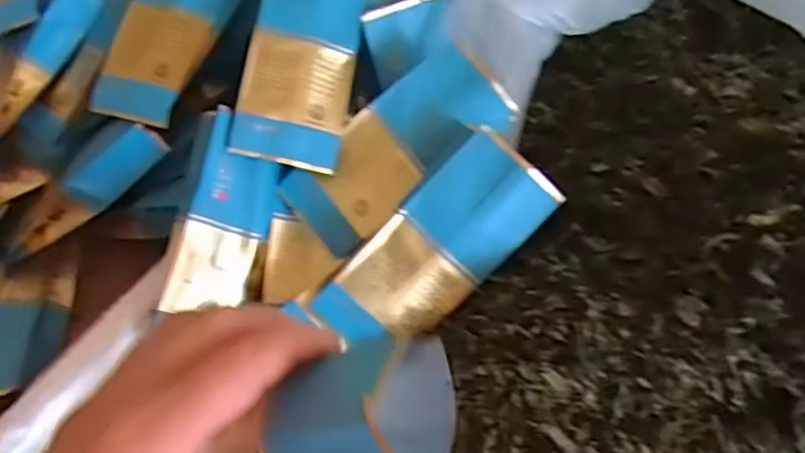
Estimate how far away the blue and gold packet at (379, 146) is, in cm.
36.8
